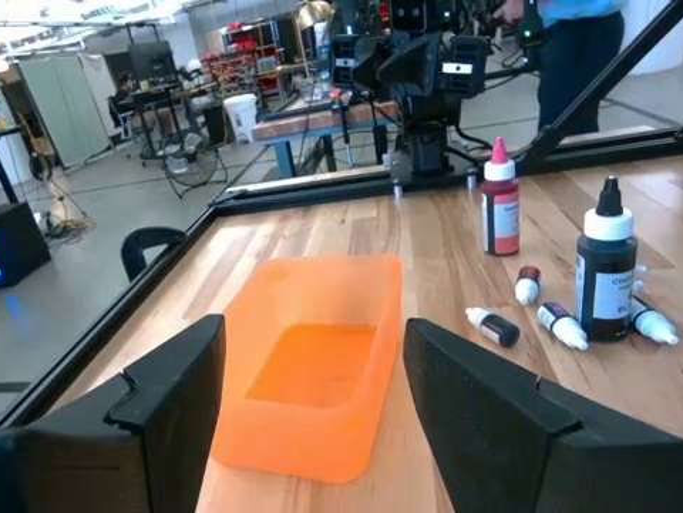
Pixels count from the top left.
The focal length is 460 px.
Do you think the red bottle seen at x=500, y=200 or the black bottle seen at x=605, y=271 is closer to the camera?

black bottle

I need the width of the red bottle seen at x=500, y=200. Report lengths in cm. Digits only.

3.3

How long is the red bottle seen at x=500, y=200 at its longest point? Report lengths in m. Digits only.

0.120

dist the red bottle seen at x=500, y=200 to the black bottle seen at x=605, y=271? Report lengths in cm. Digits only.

16.1

